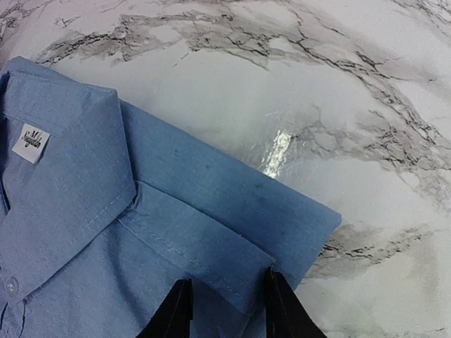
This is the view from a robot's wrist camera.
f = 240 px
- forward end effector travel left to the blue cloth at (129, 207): 0.027 m.
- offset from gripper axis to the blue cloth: Left: 0.043 m, up: 0.024 m.
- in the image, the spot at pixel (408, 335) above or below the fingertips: Below.
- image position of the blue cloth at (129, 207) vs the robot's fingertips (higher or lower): Higher.
